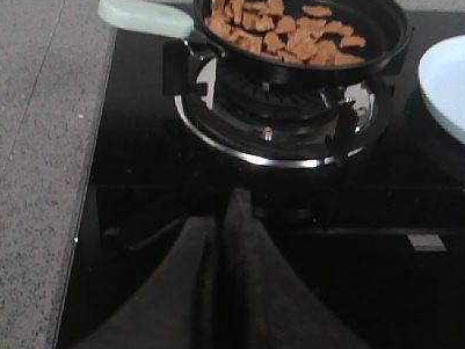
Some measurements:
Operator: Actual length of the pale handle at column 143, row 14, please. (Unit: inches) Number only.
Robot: 2.5
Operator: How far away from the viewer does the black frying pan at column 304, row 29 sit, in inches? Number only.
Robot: 17.1
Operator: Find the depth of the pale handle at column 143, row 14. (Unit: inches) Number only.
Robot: 14.0
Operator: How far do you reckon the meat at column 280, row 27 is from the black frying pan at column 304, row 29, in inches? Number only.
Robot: 0.8
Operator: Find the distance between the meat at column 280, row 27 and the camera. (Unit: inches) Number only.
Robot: 17.5
